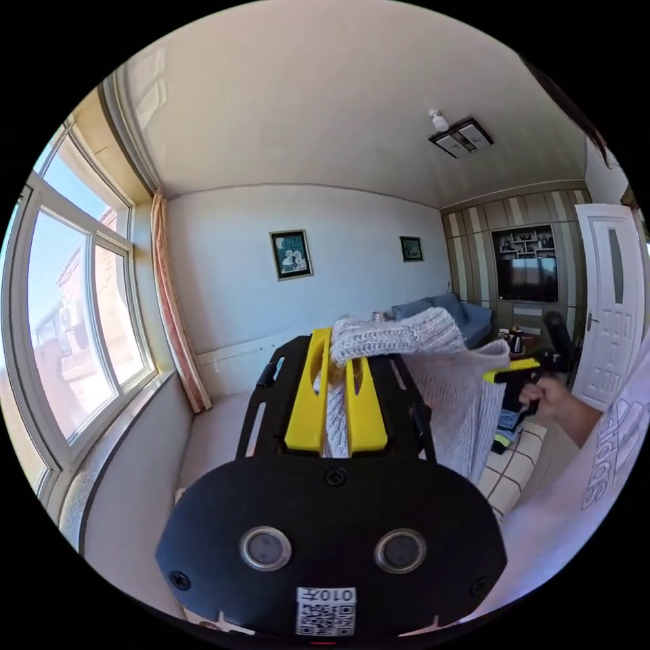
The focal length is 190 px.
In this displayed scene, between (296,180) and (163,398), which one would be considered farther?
(296,180)

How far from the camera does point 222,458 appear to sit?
1.132 meters

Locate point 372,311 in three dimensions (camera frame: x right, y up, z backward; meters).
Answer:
(0.671, 0.294, -2.827)

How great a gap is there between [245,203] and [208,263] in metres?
0.894

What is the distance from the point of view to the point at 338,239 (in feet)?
8.266

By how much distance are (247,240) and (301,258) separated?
72.5 cm

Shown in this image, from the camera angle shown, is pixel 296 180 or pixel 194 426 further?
pixel 296 180

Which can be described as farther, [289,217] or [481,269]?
[481,269]

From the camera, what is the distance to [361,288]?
2737 mm

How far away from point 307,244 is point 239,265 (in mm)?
915

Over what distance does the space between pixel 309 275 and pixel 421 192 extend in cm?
262.7

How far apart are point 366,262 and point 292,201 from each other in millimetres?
1389

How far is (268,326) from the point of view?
2.266 m

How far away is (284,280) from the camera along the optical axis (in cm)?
229.4

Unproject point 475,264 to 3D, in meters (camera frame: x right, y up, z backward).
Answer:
(3.096, 1.385, -3.133)

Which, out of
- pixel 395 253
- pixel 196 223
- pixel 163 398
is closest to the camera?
pixel 163 398

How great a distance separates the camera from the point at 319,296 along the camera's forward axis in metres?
2.494

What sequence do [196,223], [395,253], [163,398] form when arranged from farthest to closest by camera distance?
[395,253] > [196,223] > [163,398]

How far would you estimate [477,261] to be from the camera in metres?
3.079

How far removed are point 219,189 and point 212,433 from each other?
278.8 cm

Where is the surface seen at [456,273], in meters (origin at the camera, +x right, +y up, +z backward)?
(2.890, 1.270, -3.589)

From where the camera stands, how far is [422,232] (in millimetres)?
3205

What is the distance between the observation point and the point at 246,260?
2.074 meters
